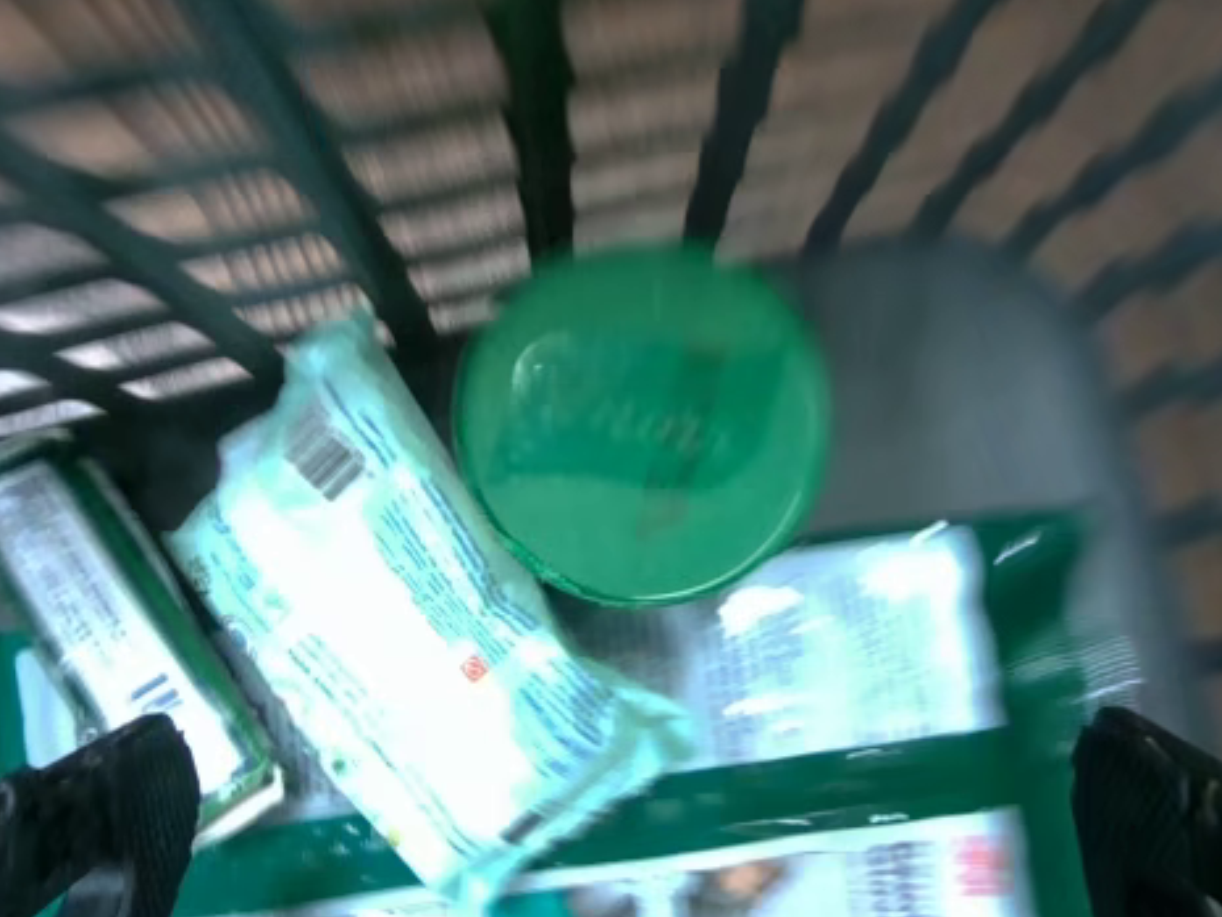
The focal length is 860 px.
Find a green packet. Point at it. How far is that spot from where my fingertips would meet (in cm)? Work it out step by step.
Where the fingertips would meet: at (630, 761), depth ≈ 9.5 cm
Green packet: at (32, 497), depth ≈ 18.3 cm
Ahead = object depth - fingertip depth = 18.3 - 9.5 = 8.8 cm
Right of the fingertips ≈ -13.0 cm
Down from the fingertips ≈ -2.5 cm
Straight-line distance = √(ahead² + right² + down²) = √(8.8² + (-13.0)² + (-2.5)²) = 15.9 cm
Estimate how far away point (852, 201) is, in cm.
19.7
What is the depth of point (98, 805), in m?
0.08
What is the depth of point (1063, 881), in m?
0.21
